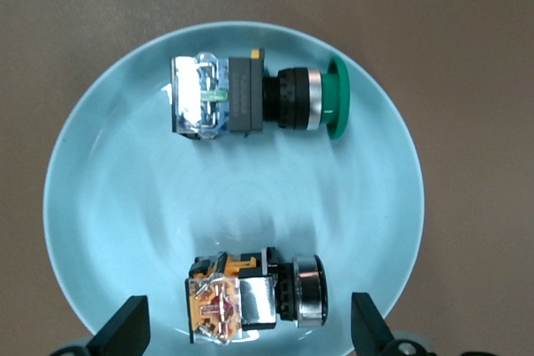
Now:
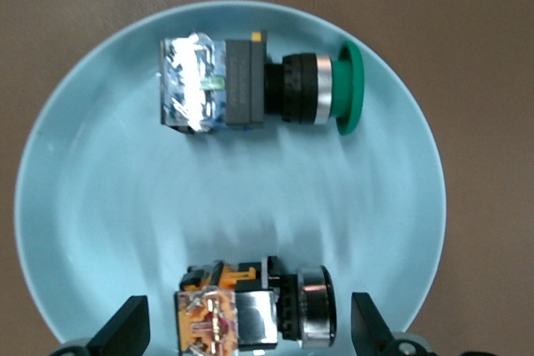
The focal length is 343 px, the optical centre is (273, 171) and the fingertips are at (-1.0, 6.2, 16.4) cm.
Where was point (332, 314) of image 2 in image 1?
[324, 297]
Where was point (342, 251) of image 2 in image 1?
[333, 241]
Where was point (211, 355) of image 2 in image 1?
[218, 334]
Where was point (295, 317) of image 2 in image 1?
[291, 300]
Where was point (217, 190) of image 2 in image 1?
[221, 189]
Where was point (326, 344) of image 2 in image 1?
[318, 323]
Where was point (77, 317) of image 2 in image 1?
[95, 302]
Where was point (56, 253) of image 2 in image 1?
[78, 245]
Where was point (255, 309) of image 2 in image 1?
[256, 293]
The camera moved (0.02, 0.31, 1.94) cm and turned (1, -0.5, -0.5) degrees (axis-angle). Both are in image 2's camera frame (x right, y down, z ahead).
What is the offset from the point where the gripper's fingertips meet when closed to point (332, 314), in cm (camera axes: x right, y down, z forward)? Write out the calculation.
Match in image 1: (324, 297)
Lens distortion: small
With the camera's turn undone = (324, 297) rotated by (-1, 0.5, 0.5) degrees = (326, 304)
Parallax in y = 304 − 314 = -10 px
Pixels from centre = 304 − 171 = 133 px
Depth = (focal length × move down − pixels from centre × move ahead) ÷ parallax = (343 × 0.31 − 133 × 1.94) ÷ (-10) = (106.33 − 258.02) ÷ (-10) = -151.69 ÷ (-10) = 15.2 cm
Right of the camera = (x − centre x) × depth ÷ focal length = (332 − 273) × 15.2 ÷ 343 = 2.6 cm
Down from the camera = (y − centre y) × depth ÷ focal length = (314 − 171) × 15.2 ÷ 343 = 6.3 cm
Offset = (right, down, depth) − fingertips = (2.6, 6.3, 15.2) − (-1.0, 6.2, 16.4) = (3.6, 0.1, -1.2) cm
Would the fingertips close on that exact spot? maybe
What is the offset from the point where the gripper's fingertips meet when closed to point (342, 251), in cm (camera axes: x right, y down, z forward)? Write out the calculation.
Match in image 1: (333, 241)
Lens distortion: small
With the camera's turn undone = (333, 241) rotated by (-1, 0.5, 0.5) degrees = (336, 248)
Parallax in x = 336 − 342 = -6 px, too small to triangulate
Depth by eye ≈ 17.4 cm
Right of the camera = (x − centre x) × depth ÷ focal length = (342 − 273) × 17.4 ÷ 343 = 3.5 cm
Down from the camera = (y − centre y) × depth ÷ focal length = (251 − 171) × 17.4 ÷ 343 = 4.1 cm
Offset = (right, down, depth) − fingertips = (3.5, 4.1, 17.4) − (-1.0, 6.2, 16.4) = (4.5, -2.1, 1.0) cm
Would the fingertips close on that exact spot? no
